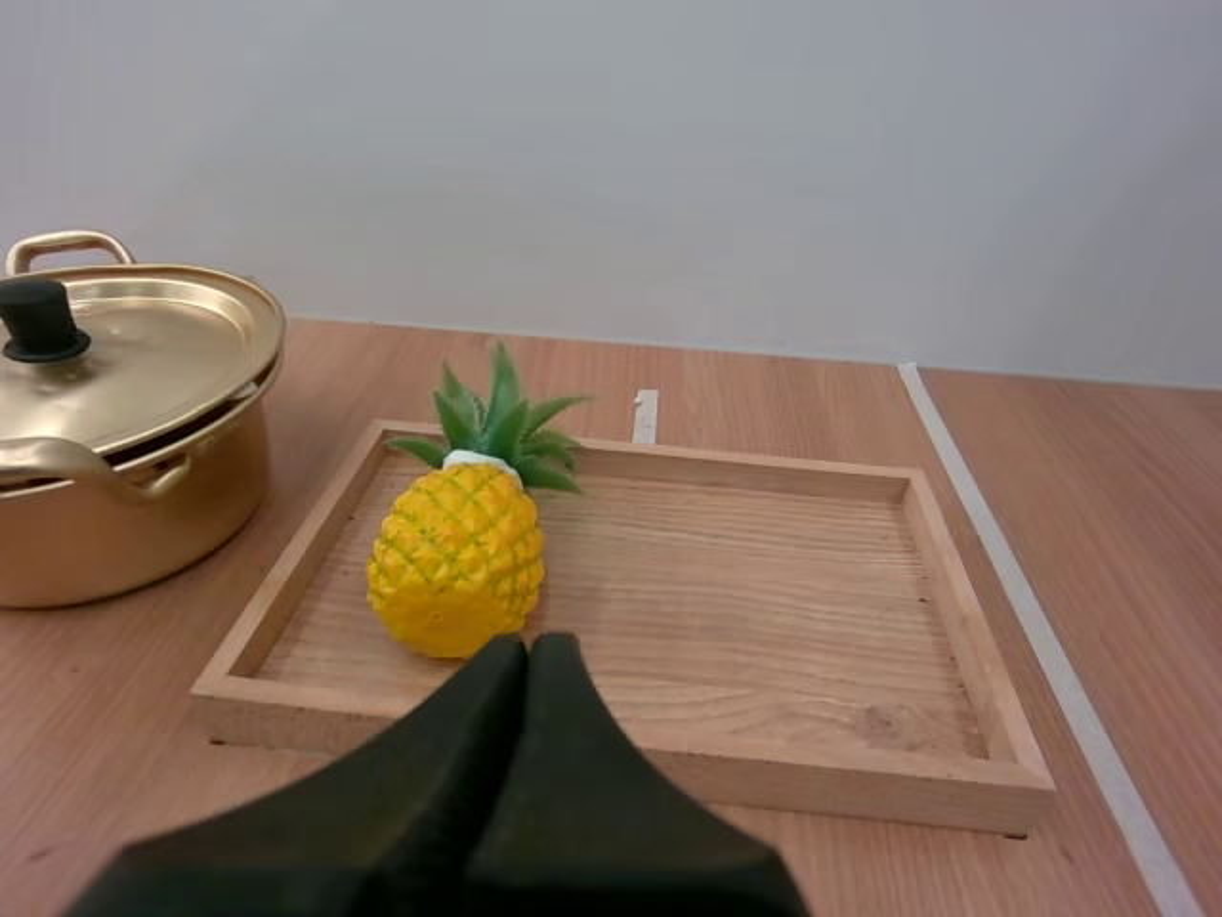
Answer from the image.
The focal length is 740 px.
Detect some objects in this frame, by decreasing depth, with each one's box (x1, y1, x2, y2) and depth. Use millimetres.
1. gold pot lid: [0, 233, 284, 453]; 286 mm
2. wooden tray: [193, 422, 1054, 835]; 278 mm
3. gold metal pot: [0, 233, 284, 608]; 244 mm
4. yellow toy pineapple: [367, 344, 584, 659]; 227 mm

